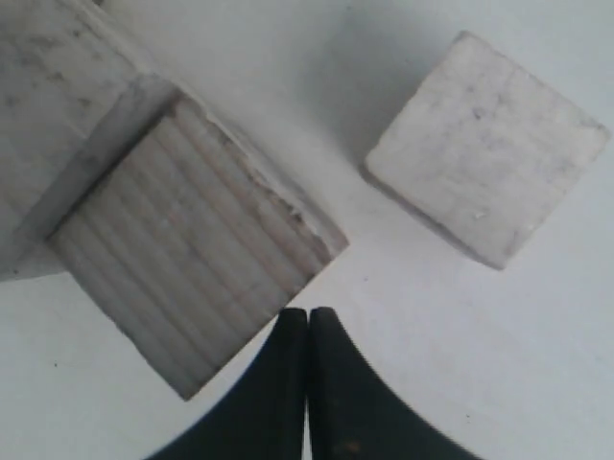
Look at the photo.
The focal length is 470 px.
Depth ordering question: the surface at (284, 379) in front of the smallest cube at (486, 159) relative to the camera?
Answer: Yes.
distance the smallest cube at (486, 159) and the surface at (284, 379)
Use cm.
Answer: 6.5
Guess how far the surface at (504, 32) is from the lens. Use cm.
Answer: 14.6
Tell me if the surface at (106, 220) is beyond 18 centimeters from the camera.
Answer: No.
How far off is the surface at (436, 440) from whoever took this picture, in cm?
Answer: 6.5
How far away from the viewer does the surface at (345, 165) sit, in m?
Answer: 0.152
